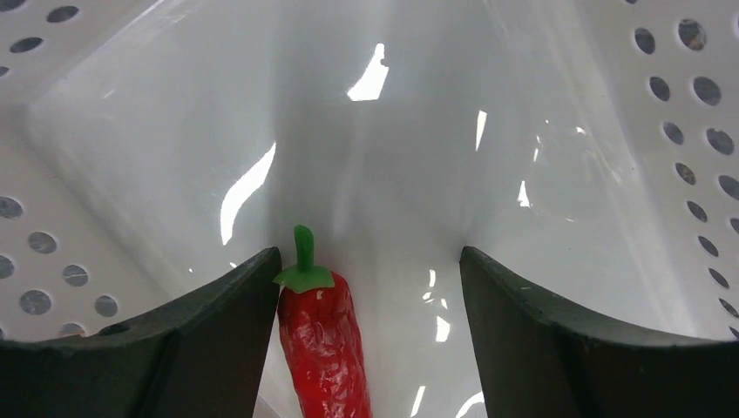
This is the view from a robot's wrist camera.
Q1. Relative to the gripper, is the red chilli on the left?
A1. yes

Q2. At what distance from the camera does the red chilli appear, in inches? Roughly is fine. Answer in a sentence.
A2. The red chilli appears at a camera distance of 5 in.

